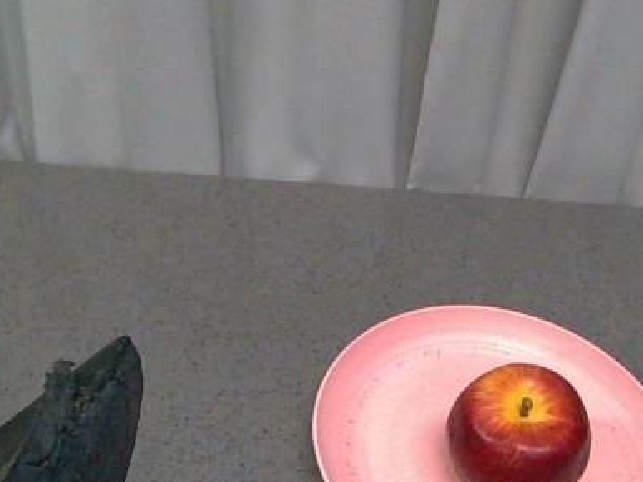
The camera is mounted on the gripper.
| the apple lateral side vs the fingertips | Right |
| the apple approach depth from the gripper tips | 0.180 m |
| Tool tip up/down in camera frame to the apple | Down |
